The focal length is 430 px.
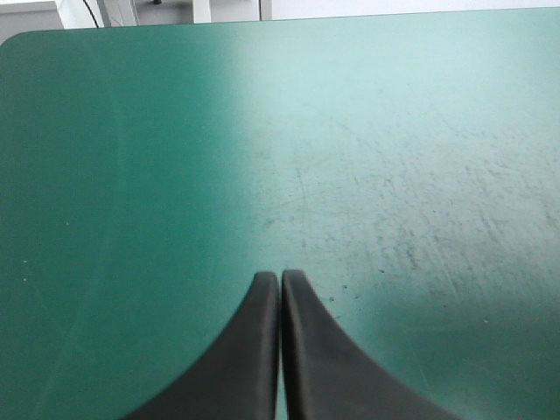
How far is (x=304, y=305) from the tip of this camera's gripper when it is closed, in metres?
0.026

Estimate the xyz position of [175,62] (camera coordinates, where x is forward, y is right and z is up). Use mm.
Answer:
(467, -108, 135)

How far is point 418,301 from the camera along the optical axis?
0.277 metres

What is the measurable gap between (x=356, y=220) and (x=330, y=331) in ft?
0.793

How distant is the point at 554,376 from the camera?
0.247 meters

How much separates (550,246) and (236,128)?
0.866 ft

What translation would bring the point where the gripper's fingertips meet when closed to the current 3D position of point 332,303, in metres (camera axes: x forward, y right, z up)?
(0.153, 0.034, -0.041)

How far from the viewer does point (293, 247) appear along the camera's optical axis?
30.2 centimetres

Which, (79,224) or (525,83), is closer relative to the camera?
(79,224)

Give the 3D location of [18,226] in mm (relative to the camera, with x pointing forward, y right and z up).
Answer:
(306, -180, -27)

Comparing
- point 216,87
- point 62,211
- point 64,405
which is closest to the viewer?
point 64,405

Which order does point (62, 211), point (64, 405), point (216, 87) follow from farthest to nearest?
point (216, 87) → point (62, 211) → point (64, 405)

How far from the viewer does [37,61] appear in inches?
18.00

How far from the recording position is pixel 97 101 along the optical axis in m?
0.412

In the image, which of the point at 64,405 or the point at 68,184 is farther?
the point at 68,184

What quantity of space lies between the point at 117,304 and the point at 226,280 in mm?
67

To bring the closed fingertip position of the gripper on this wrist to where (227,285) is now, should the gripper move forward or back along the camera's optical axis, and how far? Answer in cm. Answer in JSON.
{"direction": "forward", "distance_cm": 15.9}

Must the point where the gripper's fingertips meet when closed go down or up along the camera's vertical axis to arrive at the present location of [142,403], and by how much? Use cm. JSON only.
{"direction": "down", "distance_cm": 8.1}

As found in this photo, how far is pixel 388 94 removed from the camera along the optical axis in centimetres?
44.0

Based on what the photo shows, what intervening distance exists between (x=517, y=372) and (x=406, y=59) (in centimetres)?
34.8

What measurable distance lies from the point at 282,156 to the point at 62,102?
8.46 inches

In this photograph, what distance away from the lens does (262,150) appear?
14.69 inches

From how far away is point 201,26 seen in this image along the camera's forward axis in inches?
20.70

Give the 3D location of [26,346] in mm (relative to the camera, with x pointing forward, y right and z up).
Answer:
(247, -140, -90)

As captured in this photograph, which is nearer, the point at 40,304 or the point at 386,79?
the point at 40,304

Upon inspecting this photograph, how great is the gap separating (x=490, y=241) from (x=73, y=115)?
363 millimetres

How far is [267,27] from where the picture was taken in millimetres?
532
